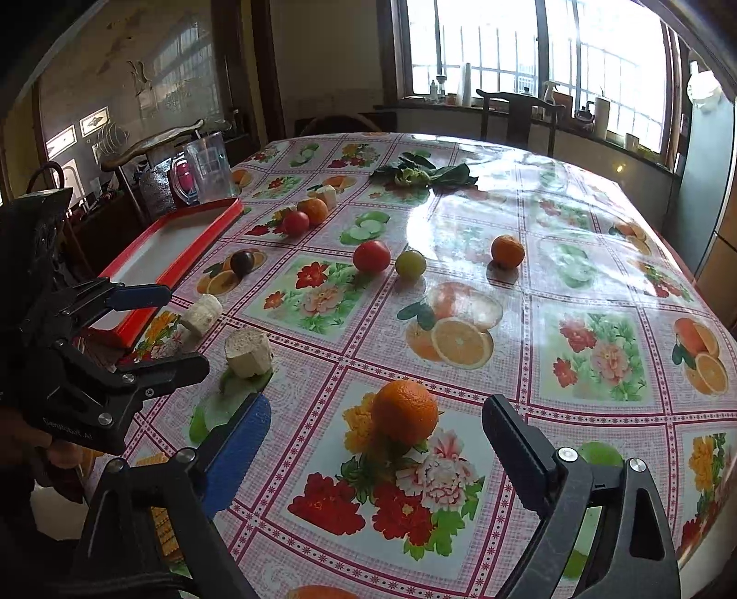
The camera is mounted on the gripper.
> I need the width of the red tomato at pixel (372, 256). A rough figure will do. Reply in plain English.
The red tomato at pixel (372, 256) has a width of 3 centimetres.
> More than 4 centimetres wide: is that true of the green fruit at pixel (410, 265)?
no
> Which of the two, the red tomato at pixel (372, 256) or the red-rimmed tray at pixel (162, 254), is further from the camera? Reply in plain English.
In terms of distance to the camera, between the red tomato at pixel (372, 256) and the red-rimmed tray at pixel (162, 254) the larger belongs to the red-rimmed tray.
